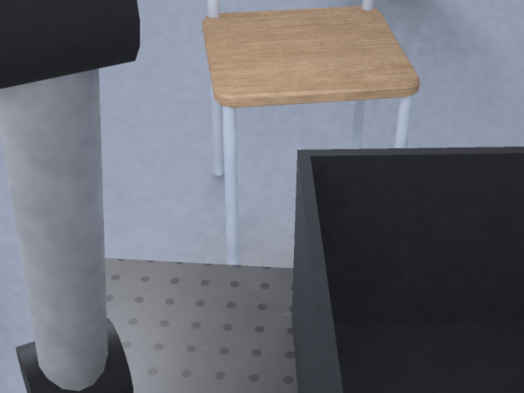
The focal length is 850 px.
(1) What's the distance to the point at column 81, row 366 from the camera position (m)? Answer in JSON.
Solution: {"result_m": 0.655}
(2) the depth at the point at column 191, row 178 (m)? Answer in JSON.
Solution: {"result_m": 2.292}
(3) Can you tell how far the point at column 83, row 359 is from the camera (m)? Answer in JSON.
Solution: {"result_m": 0.649}
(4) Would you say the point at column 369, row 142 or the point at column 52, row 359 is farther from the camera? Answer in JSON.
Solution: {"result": "point at column 369, row 142"}
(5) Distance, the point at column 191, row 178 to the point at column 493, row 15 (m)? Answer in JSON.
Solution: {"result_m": 1.505}
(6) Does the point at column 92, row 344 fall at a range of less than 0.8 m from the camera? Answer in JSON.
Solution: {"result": true}
